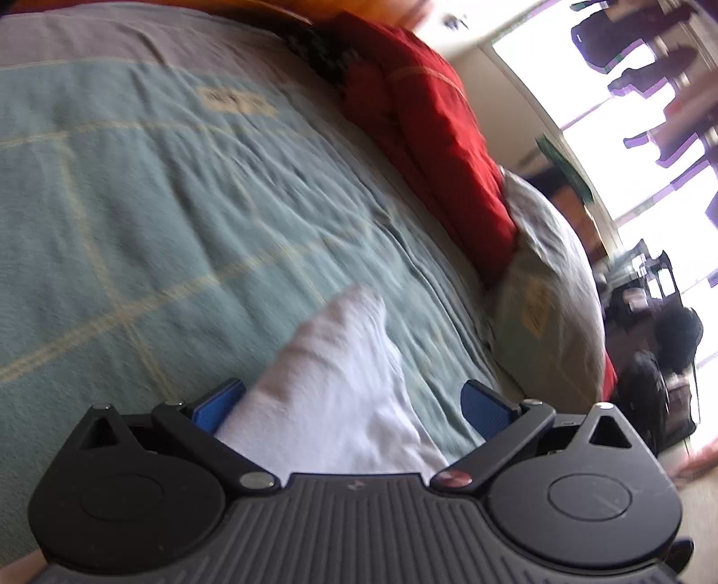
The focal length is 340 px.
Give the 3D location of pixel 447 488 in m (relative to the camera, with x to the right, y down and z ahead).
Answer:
(0.018, 0.036, 0.057)

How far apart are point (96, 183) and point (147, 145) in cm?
6.3

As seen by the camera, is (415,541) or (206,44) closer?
(415,541)

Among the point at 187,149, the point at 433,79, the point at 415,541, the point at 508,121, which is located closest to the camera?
the point at 415,541

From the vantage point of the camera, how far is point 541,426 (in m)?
0.076

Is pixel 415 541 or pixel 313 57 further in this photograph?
pixel 313 57

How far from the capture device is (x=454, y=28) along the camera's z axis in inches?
50.39

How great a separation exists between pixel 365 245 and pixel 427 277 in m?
0.120

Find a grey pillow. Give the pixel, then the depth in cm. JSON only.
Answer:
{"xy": [552, 306], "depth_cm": 53.8}

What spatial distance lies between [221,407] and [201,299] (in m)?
0.099

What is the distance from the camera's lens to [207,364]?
0.175 metres

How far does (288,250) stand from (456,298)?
0.307 m

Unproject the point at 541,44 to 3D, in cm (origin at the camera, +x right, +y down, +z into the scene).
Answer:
(127.2, -177.0, 149.6)

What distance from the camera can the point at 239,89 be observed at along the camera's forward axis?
1.139ft

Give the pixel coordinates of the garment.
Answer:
[341,387]

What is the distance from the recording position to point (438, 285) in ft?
1.541

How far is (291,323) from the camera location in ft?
0.779

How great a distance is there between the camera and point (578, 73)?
1.473 meters

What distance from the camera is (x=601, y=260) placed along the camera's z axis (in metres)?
1.491
